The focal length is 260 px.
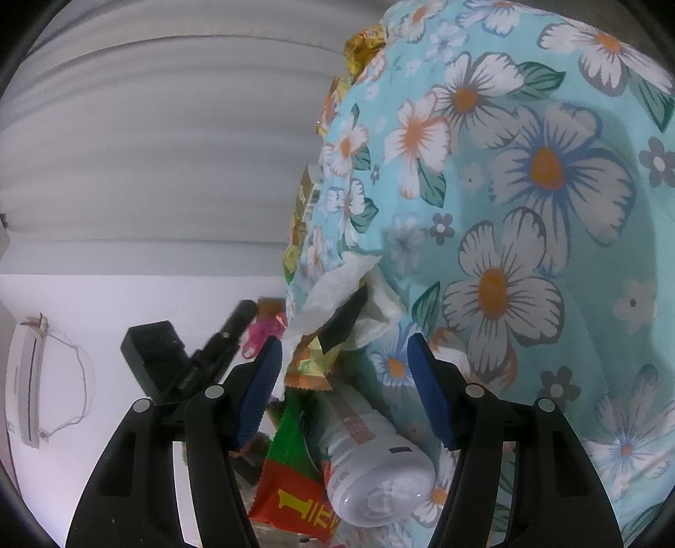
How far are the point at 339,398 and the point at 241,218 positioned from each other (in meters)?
1.12

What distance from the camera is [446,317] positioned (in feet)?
0.39

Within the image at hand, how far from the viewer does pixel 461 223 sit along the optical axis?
11.1 centimetres

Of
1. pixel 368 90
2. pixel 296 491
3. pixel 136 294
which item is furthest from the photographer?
pixel 136 294

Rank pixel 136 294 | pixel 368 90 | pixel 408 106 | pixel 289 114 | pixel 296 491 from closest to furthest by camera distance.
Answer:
pixel 296 491, pixel 408 106, pixel 368 90, pixel 289 114, pixel 136 294

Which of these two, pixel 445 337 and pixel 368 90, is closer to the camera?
pixel 445 337

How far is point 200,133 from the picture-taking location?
29.18 inches

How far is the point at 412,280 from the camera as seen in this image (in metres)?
0.15

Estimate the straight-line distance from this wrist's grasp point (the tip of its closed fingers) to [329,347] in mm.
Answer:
14

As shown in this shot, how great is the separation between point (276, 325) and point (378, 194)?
119.7cm

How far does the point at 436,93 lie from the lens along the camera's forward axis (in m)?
0.12

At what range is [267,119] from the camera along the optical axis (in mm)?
779

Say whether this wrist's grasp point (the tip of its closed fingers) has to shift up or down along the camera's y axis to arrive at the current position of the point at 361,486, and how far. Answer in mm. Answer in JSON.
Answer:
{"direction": "down", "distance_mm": 69}

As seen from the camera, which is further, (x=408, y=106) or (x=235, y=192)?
(x=235, y=192)

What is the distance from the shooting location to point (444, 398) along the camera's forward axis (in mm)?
80

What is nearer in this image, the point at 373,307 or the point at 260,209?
the point at 373,307

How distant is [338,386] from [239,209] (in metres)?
1.07

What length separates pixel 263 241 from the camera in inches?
50.33

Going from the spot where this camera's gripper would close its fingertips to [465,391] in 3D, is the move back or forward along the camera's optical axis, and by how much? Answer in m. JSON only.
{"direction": "back", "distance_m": 0.050}

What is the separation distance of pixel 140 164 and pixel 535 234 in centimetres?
120.0

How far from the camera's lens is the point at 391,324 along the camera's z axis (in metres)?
0.17

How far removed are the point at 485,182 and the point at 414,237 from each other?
5.7 centimetres

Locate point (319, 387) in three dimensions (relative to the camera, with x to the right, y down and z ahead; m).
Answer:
(-0.012, 0.058, 0.128)

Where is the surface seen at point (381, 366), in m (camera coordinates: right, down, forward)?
(0.027, 0.063, 0.177)

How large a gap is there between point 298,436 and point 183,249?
4.101 feet

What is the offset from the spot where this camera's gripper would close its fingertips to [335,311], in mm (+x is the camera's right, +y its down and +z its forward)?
(-6, -16, 29)

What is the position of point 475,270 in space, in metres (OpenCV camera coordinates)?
(0.058, -0.003, 0.103)
